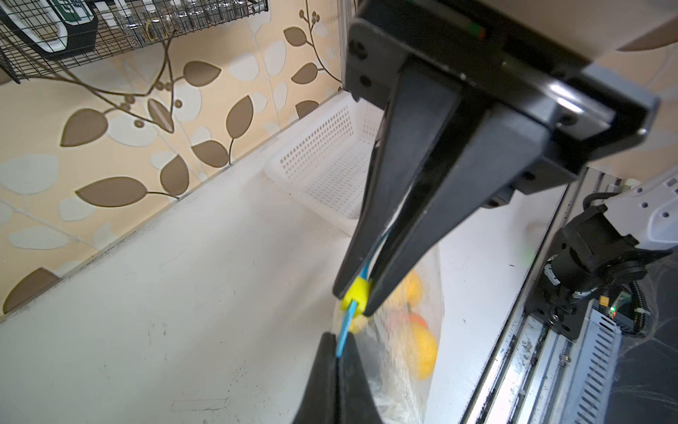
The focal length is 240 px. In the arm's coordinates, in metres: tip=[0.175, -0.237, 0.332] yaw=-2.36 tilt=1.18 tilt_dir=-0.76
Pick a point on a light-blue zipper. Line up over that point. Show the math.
Light-blue zipper: pixel (344, 330)
Spot straight below the gripper: (350, 407)
Gap right in the picture ~ 0.004 m
Gap up in the picture ~ 0.002 m
Picture right, in the arm's axes = (cos(yaw), sin(yaw)) = (cos(-2.36), sin(-2.36)) = (-0.710, -0.704)
Picture up, in the arm's axes = (-sin(yaw), cos(yaw)) = (0.704, -0.710)
Move = gap right * picture right + gap up * picture up = 0.004 * (-0.710, -0.704) + 0.002 * (0.704, -0.710) = (-0.001, -0.004) m
Goal = tip + move = (0.175, -0.237) + (-0.001, -0.004) = (0.174, -0.241) m
Distance to move = sqrt((-0.001)**2 + (-0.004)**2) = 0.004 m
Lined up before the move (within 0.02 m)? 0.004 < 0.02, so yes
